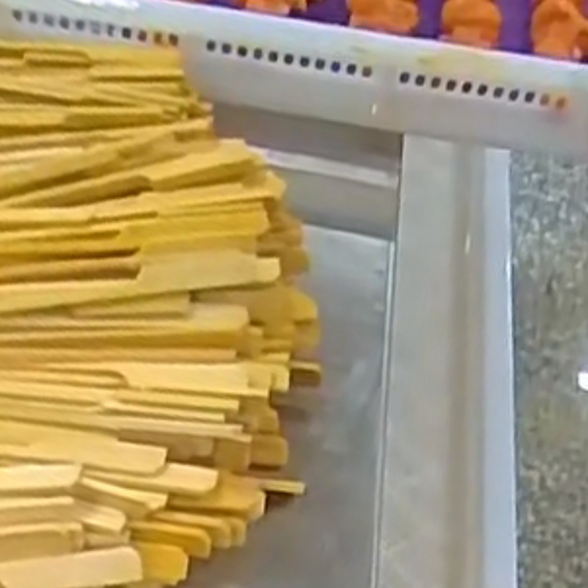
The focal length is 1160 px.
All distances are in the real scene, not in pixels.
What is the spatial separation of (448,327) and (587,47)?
0.363 m

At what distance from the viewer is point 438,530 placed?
904 millimetres

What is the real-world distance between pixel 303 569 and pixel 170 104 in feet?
0.699

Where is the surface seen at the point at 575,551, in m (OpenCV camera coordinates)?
(0.361, 0.331, 1.476)

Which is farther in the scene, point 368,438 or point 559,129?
point 559,129

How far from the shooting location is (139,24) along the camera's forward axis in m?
0.552

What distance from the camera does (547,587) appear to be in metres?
1.436

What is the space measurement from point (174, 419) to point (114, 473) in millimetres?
28

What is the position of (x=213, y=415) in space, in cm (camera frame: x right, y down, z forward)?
(-2.7, 4.0, 38.1)

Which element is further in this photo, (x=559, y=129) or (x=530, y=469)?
(x=530, y=469)

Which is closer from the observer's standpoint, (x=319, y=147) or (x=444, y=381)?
(x=319, y=147)

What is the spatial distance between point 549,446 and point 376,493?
48.35 inches

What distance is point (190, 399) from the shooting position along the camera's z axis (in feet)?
1.249

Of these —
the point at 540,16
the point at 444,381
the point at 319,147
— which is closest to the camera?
the point at 319,147

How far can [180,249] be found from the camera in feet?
1.362

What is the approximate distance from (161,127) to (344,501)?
17.5cm

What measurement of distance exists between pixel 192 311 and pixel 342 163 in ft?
0.520

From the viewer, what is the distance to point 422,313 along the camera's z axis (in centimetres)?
93.5

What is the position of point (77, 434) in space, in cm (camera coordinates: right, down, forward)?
(-7.0, 4.6, 37.2)

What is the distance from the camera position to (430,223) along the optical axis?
941 mm

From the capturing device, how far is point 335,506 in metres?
0.403

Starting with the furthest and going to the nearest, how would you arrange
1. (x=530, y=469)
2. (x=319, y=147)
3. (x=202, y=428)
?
1. (x=530, y=469)
2. (x=319, y=147)
3. (x=202, y=428)

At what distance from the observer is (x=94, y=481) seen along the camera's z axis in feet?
1.183
